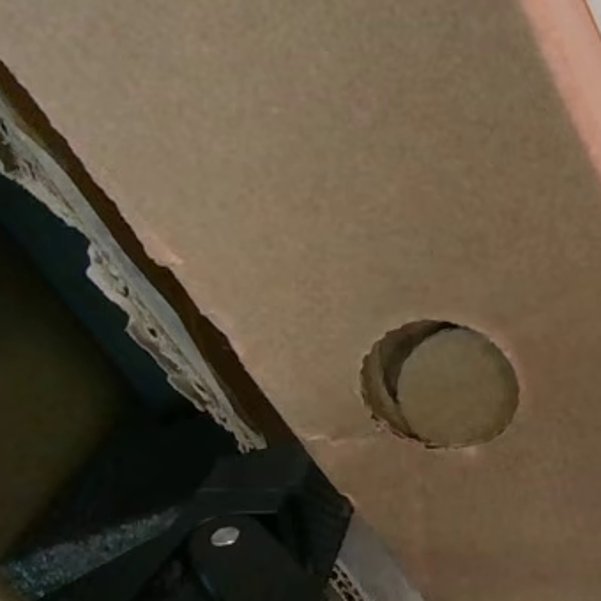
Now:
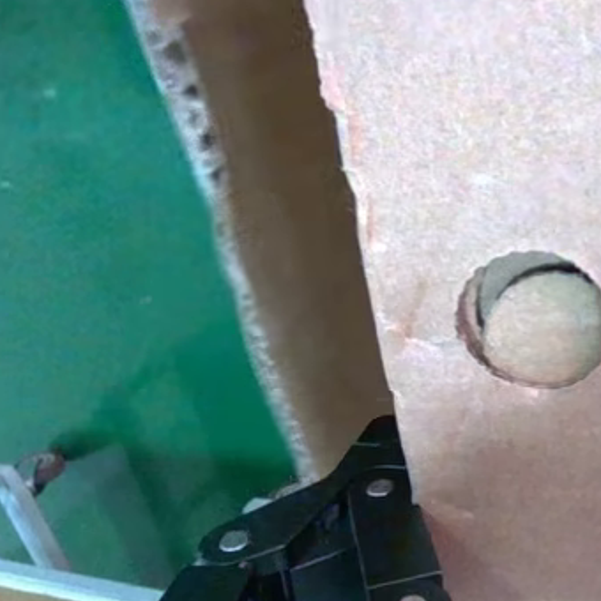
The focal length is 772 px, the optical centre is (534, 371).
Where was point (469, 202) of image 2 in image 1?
moved
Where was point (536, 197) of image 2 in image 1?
moved
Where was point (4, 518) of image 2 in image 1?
out of view
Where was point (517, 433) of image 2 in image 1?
moved
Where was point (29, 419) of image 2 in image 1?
out of view
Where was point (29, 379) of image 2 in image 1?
out of view
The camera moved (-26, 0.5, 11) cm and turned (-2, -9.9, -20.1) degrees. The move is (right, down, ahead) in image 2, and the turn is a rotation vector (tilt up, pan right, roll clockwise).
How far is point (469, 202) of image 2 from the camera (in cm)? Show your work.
In image 1: it moved, so can't triangulate
Depth by eye: about 10.3 cm
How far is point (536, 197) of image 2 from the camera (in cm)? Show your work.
In image 1: it moved, so can't triangulate
Depth by eye: about 10.1 cm
